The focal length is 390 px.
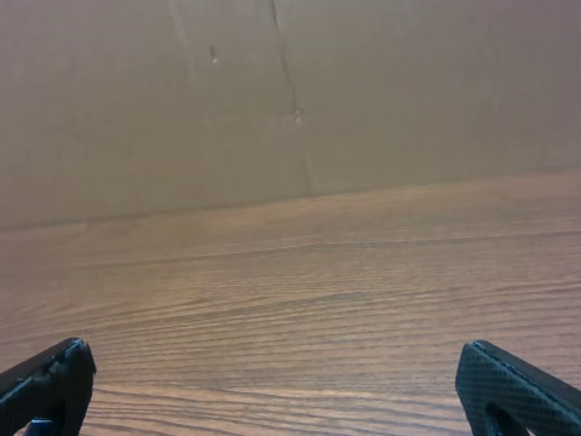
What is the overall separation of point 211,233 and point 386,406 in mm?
385

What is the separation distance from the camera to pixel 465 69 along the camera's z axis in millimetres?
520

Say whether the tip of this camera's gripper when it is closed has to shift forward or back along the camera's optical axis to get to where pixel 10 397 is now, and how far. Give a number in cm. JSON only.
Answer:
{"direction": "back", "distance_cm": 3.0}

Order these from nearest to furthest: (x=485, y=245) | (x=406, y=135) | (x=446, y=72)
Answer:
(x=485, y=245) < (x=446, y=72) < (x=406, y=135)

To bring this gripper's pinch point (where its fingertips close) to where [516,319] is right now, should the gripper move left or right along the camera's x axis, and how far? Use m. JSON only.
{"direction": "right", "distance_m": 0.193}

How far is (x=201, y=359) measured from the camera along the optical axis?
0.36m

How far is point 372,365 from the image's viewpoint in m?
0.32

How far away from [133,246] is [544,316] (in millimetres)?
535

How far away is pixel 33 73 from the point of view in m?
0.62

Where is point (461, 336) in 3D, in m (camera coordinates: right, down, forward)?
(0.142, 0.098, 0.331)

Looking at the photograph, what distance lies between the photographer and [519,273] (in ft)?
1.27

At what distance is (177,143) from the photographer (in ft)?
2.10

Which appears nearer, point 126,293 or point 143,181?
point 126,293

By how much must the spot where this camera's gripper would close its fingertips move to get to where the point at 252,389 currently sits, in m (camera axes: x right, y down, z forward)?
(-0.028, 0.106, 0.226)

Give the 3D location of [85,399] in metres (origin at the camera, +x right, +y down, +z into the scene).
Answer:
(-0.048, 0.043, 0.090)

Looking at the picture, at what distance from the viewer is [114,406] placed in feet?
1.08

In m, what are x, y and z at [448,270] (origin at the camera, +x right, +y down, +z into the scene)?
(0.162, 0.054, 0.411)

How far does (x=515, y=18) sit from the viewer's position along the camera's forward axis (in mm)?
485

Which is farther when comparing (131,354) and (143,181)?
(143,181)

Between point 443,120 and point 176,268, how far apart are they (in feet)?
1.39

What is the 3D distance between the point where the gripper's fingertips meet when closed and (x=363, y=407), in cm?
22.7

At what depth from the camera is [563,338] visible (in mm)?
310

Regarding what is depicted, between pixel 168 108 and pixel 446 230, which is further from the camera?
pixel 168 108

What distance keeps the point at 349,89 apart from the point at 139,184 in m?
0.40

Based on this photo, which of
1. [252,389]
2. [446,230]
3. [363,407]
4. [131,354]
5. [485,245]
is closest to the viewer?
[363,407]

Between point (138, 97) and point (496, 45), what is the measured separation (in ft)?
1.69

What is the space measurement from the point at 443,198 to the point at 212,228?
0.34 metres
